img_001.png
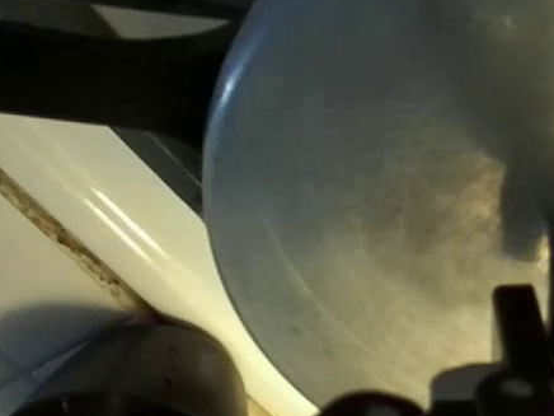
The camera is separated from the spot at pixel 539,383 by 12.4 cm.
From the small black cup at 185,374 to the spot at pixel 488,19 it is 22.0 cm.
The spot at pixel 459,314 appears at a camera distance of 18.6 cm.
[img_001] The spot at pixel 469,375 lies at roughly 14.5 cm from the camera.
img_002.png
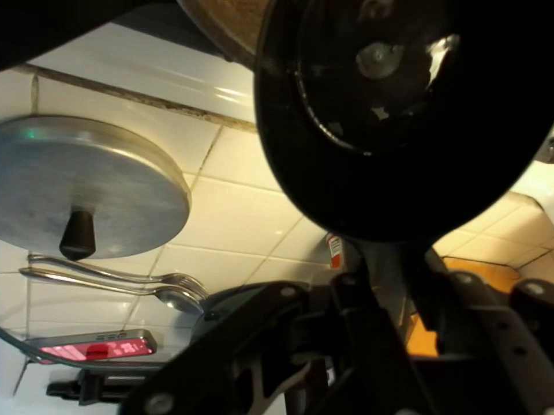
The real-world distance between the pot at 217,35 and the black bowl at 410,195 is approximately 9.3 cm.
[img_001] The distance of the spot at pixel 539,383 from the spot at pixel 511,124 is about 5.0 cm.
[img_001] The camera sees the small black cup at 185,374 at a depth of 33.6 cm.
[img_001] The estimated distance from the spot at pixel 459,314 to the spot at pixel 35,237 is 19.6 cm.
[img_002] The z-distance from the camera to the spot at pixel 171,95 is 28.2 cm.
